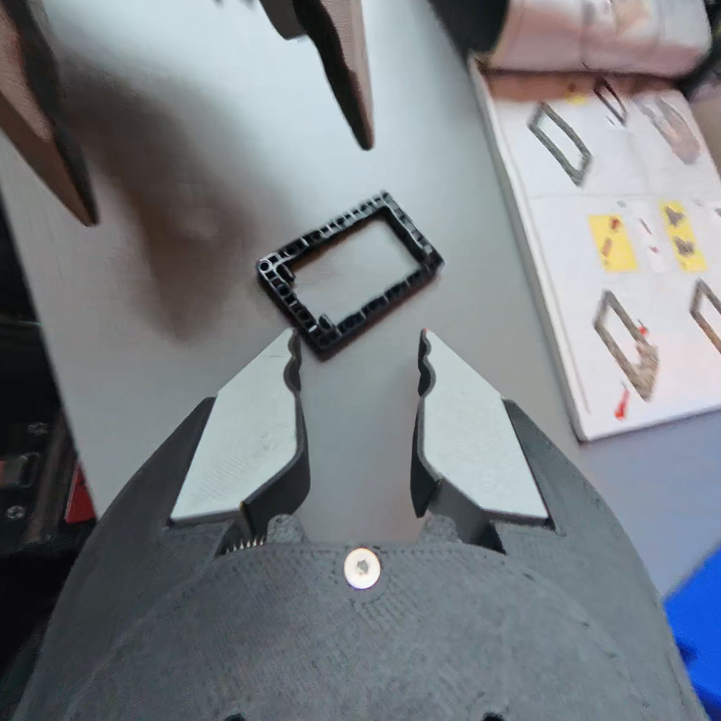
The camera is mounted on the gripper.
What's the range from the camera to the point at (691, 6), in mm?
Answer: about 223 millimeters
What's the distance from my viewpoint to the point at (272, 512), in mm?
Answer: about 67 millimeters
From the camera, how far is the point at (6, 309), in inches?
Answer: about 5.1 inches
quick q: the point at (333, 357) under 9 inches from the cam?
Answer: yes
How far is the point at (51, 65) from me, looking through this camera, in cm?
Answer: about 8.7 centimeters
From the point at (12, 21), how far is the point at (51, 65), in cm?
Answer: about 1.7 centimeters
